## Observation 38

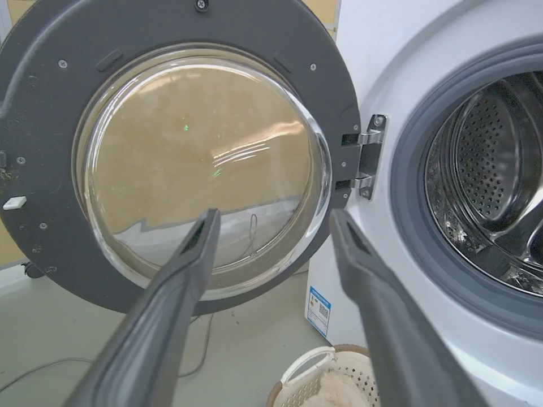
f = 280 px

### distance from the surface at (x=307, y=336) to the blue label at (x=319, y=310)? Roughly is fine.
roughly 11 cm

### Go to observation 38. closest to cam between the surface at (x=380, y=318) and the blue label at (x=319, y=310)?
the surface at (x=380, y=318)

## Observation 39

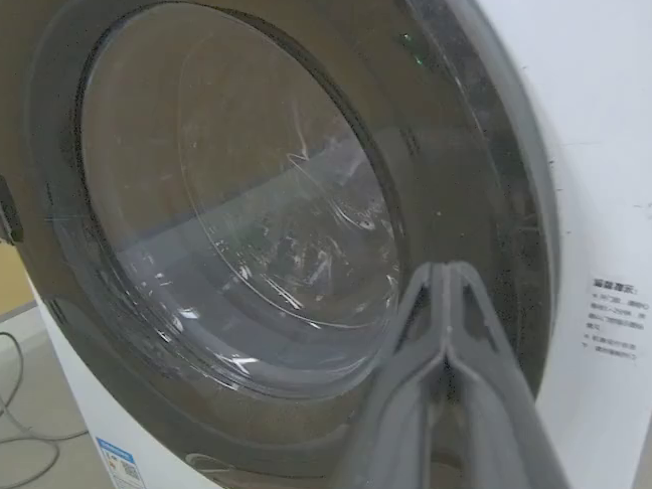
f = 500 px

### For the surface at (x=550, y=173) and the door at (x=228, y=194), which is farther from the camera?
the door at (x=228, y=194)

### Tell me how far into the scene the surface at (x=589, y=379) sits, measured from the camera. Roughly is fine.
roughly 26 cm

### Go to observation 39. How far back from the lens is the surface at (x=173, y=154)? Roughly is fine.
roughly 44 cm

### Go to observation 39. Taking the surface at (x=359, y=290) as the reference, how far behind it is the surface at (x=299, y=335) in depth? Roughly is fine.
roughly 6 cm

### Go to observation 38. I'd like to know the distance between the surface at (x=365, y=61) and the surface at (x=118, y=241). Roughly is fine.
roughly 42 cm

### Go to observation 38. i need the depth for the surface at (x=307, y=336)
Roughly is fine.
roughly 71 cm

